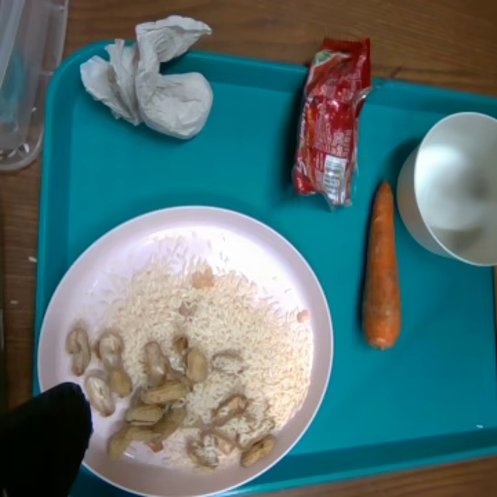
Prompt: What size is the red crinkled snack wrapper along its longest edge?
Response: Around 11.7 cm.

